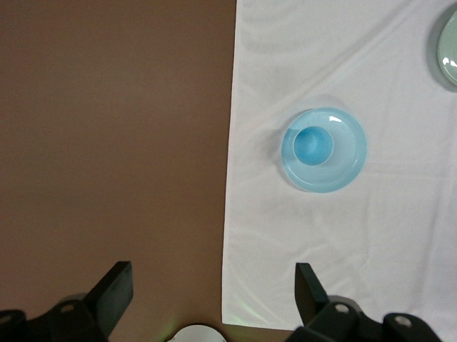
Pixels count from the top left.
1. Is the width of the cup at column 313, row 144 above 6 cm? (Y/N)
Y
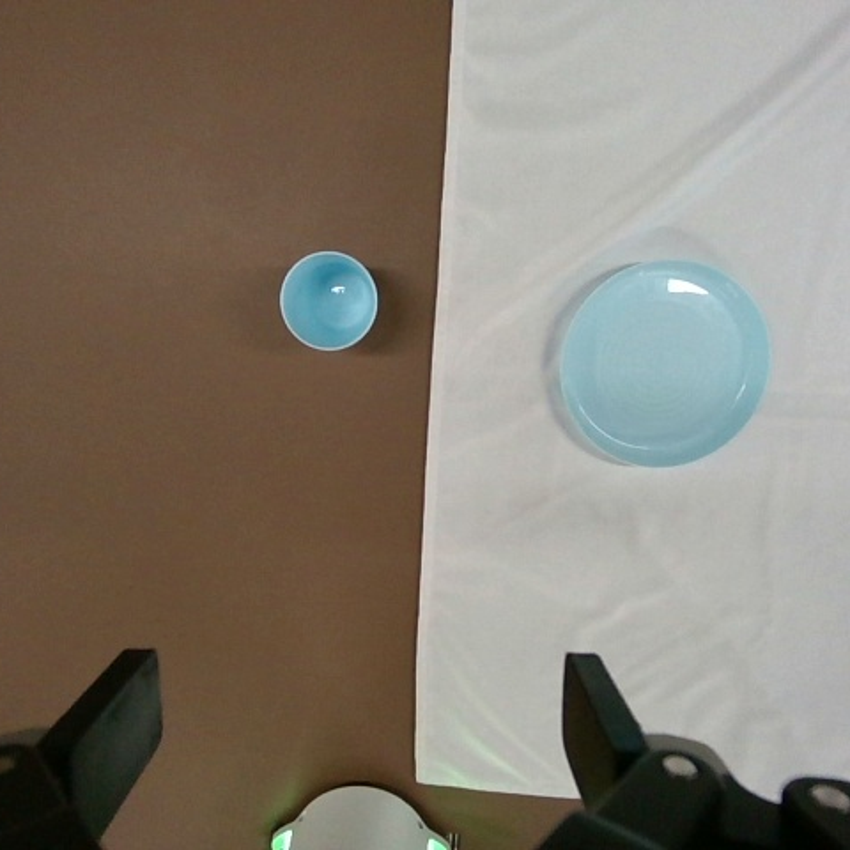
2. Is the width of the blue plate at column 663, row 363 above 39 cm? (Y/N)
N
